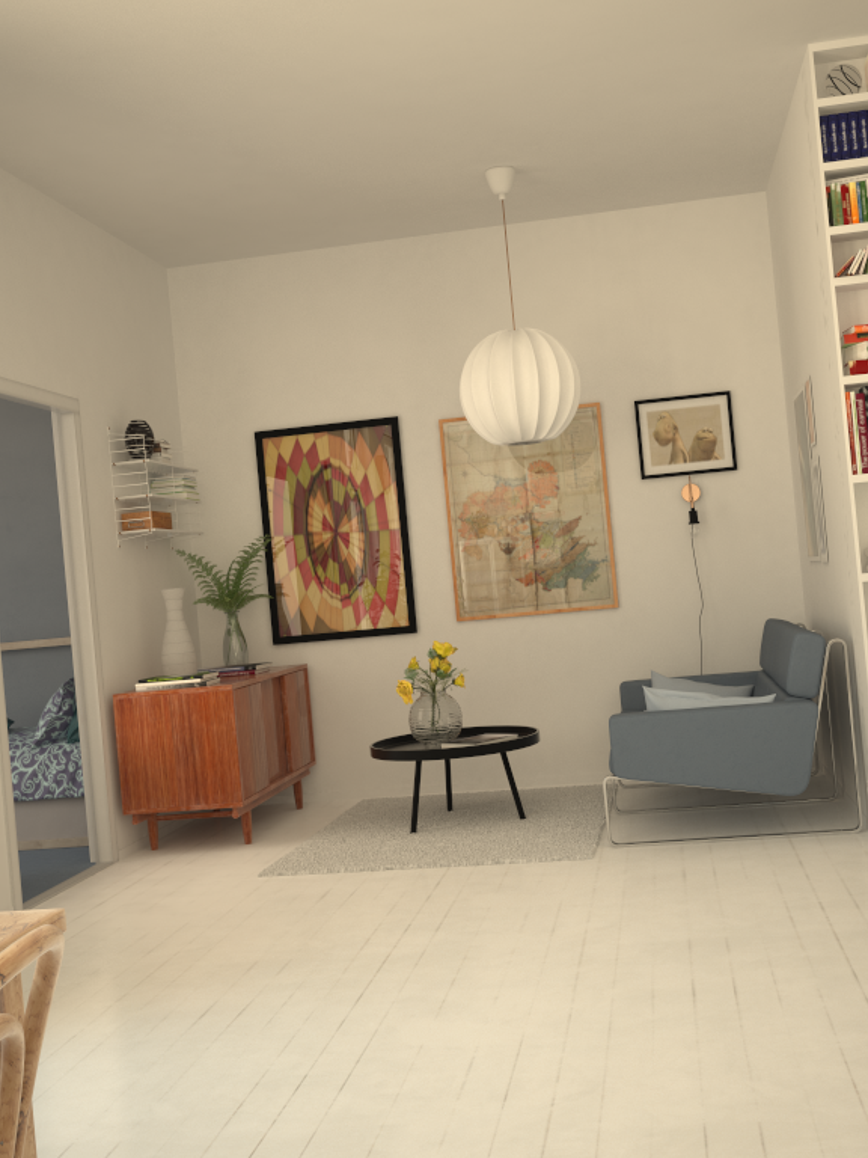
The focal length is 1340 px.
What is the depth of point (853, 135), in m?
4.901
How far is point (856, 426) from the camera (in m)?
4.912
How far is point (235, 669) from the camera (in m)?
6.589
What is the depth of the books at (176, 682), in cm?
598.8
